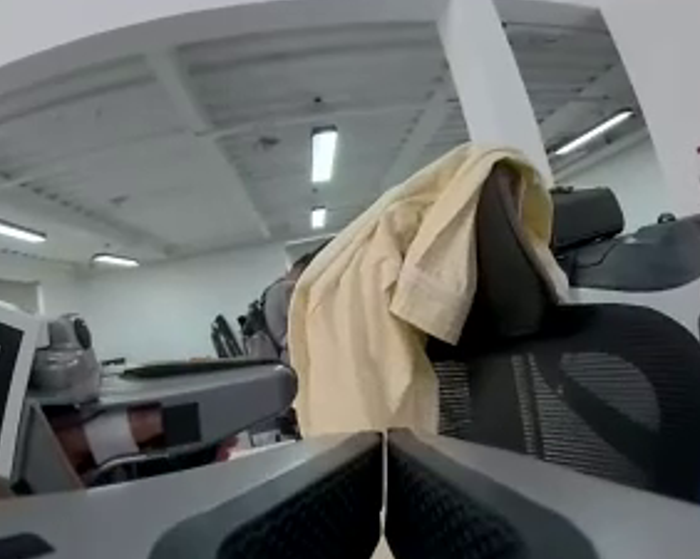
<question>Could you estimate how much farther point <634, 3> is from the camera than the black chair seen at <584, 383> in cm? A rough figure will do. (Use "absent" if it's out of view.)</question>
<answer>107</answer>
<question>What's the camera depth reading for point <207, 232> in cm? A rough figure will do.</question>
<answer>454</answer>
